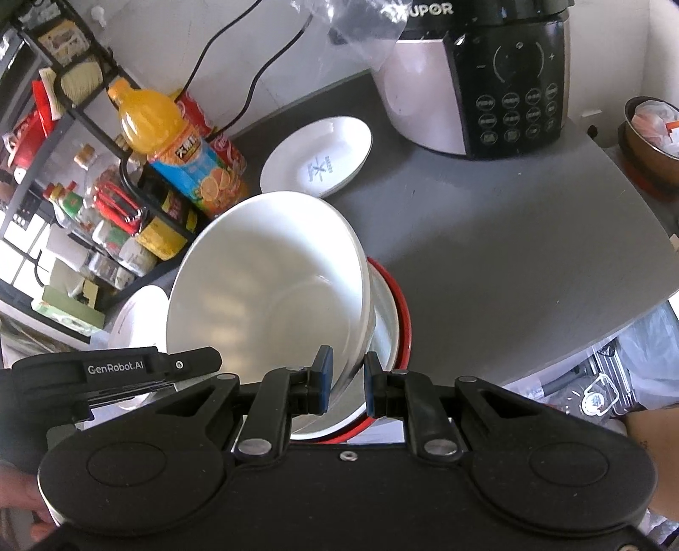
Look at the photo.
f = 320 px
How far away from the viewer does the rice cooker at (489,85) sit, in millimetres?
227 millimetres.

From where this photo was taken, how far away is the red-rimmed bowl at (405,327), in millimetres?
I'd say 212 millimetres.

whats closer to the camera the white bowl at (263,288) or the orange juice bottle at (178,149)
I'd say the white bowl.

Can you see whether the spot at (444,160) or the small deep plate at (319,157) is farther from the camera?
The small deep plate at (319,157) is more distant.

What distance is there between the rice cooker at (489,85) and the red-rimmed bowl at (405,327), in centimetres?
Roughly 22.7 centimetres in a straight line.

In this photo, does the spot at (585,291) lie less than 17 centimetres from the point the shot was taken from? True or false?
False.

